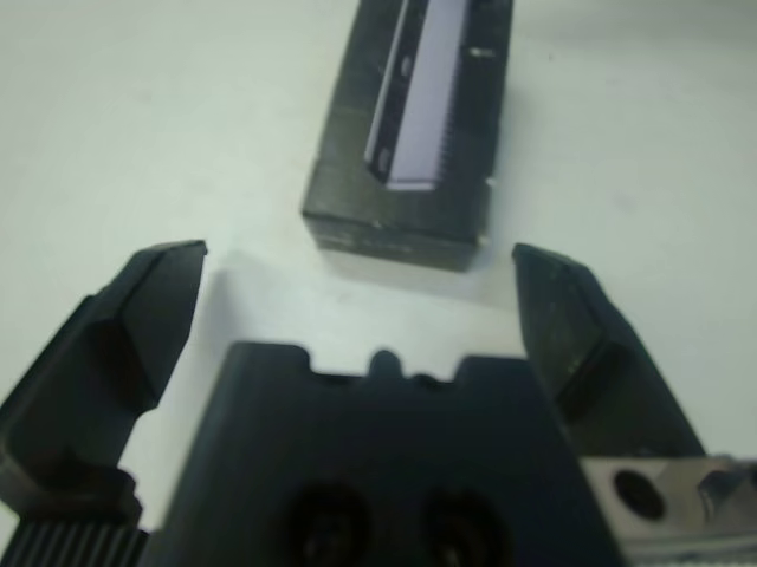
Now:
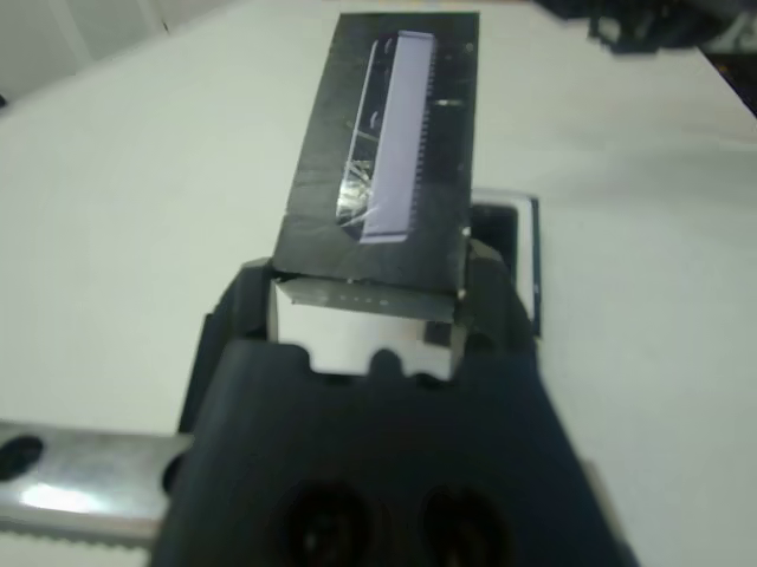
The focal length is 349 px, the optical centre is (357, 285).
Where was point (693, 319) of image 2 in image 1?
[689, 165]
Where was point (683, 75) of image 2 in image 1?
out of view
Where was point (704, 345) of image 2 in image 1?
[700, 194]
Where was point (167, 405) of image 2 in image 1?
[26, 306]
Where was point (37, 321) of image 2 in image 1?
out of view
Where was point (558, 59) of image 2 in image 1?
out of view
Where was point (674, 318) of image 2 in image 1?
[666, 164]
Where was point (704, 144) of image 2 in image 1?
out of view
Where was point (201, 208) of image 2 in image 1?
[83, 76]
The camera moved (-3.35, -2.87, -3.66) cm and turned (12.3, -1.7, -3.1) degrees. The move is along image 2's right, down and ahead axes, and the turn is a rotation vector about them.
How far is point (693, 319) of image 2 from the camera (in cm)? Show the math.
In image 1: (689, 165)
Lens distortion: small
With the camera's turn undone = (689, 165) rotated by (-12.3, 1.7, 3.1) degrees = (698, 260)
Shift in y = 260 - 319 = -59 px
Pixels from centre = 260 - 285 = -25 px
Depth = (focal length * move down - pixels from centre * move ahead) / shift = (349 * (-2.87) - (-25) * (-3.66)) / (-59) = (-1001.63 - 91.5) / (-59) = -1093.13 / (-59) = 18.5 cm
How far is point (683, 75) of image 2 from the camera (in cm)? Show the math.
In image 1: out of view, so can't triangulate
Depth by eye ≈ 39.0 cm
